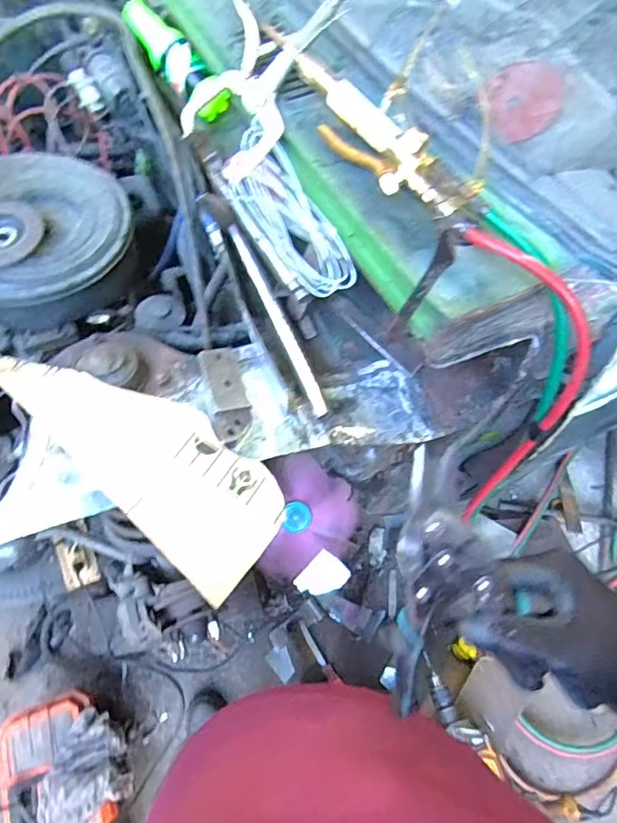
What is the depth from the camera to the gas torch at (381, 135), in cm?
57.3
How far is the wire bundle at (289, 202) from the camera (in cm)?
58.3
